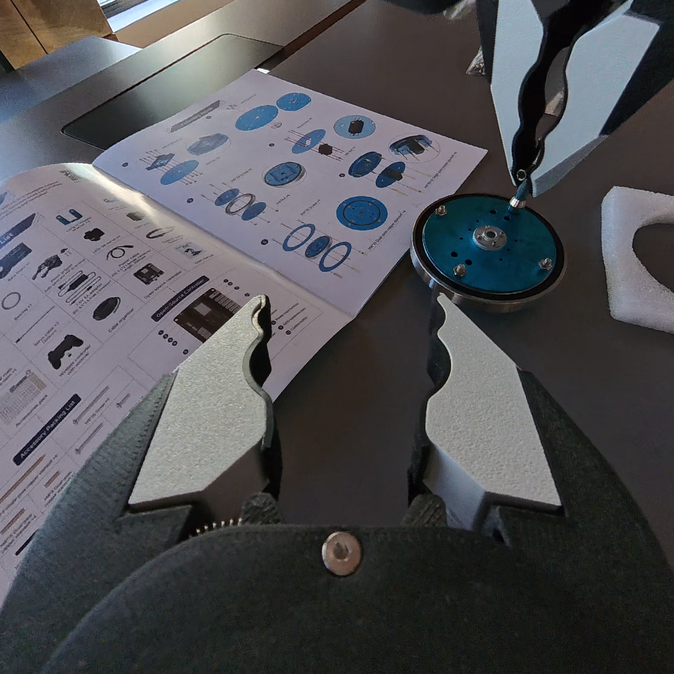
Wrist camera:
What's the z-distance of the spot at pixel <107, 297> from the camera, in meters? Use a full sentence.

The spot at pixel <107, 297> lies at roughly 0.206m from the camera.

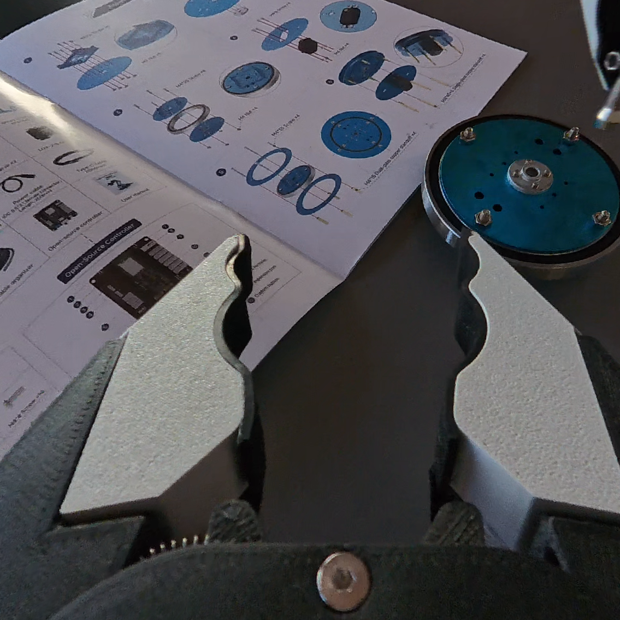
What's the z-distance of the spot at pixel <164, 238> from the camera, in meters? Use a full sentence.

The spot at pixel <164, 238> lies at roughly 0.205m from the camera.

